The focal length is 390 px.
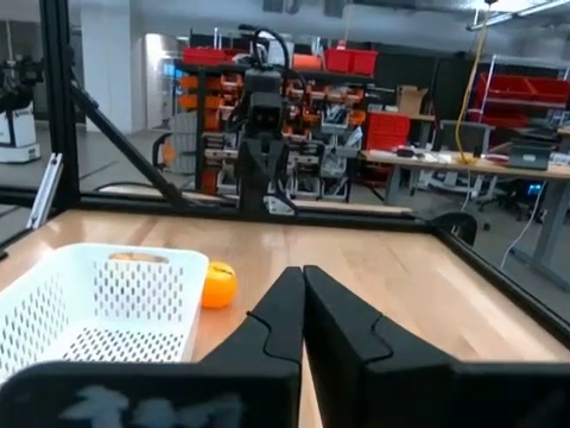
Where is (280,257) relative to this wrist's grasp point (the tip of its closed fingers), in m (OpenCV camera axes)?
(-0.011, 0.049, 0.488)

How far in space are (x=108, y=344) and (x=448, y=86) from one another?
4115 mm

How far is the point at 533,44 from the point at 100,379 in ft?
18.069

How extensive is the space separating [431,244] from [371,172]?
3.085 meters

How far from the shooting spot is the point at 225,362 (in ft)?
0.179

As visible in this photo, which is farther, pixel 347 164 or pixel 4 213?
pixel 4 213

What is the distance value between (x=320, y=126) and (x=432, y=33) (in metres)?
3.052

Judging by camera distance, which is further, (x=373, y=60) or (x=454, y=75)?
(x=454, y=75)

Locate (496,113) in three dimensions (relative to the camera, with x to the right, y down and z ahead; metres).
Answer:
(2.161, -1.026, 4.019)

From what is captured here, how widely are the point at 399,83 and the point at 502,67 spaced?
1.285 metres

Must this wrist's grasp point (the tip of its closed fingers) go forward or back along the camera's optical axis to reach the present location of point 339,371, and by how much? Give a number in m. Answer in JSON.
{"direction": "back", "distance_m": 0.041}

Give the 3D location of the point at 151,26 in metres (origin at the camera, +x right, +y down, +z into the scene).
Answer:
(-1.618, -2.259, 4.502)

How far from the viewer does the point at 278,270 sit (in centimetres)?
55.1

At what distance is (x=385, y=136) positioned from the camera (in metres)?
2.466

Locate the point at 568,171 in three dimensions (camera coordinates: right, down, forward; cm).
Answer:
(167.8, -25.0, 235.2)

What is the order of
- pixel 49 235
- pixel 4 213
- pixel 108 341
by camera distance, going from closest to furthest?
pixel 108 341, pixel 49 235, pixel 4 213

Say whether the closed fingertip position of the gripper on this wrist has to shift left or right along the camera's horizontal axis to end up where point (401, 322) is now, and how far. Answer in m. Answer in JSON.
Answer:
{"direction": "right", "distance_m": 0.132}

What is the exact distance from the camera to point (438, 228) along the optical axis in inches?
30.03

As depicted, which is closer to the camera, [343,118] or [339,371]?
[339,371]

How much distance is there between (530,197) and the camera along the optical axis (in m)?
3.887

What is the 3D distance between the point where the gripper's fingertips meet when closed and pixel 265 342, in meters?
0.049

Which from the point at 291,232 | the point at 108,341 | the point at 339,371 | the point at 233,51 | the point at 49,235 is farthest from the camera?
the point at 233,51

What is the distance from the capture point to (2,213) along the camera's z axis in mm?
2750

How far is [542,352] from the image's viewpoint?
1.393 ft

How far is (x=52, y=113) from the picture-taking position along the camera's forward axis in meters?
0.646

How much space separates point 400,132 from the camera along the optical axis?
2514 millimetres

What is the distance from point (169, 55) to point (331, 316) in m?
5.286
